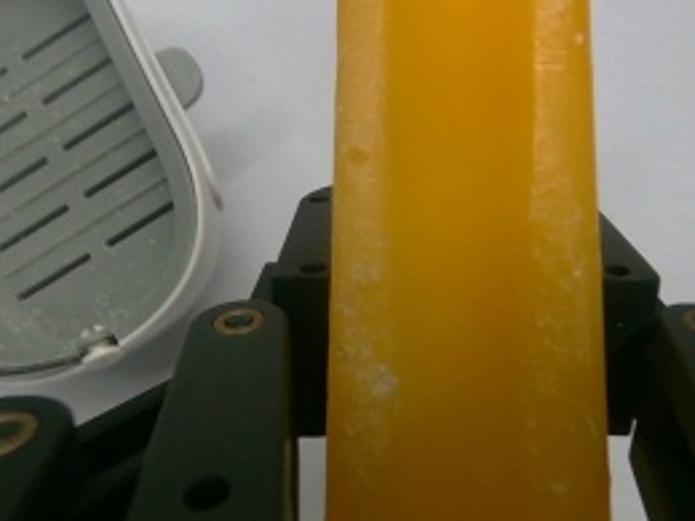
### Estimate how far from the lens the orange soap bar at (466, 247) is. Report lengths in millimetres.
Approximately 71mm.

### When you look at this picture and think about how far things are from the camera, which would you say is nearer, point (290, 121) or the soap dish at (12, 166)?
The soap dish at (12, 166) is nearer the lens.

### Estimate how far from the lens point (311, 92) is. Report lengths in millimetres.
About 218mm.

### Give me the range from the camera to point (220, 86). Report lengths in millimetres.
It's 218mm away.

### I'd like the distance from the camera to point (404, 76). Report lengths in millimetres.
It's roughly 73mm from the lens.

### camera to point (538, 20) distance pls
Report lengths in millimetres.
About 72mm.

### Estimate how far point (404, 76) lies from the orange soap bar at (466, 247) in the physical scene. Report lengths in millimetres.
Estimated: 23mm.

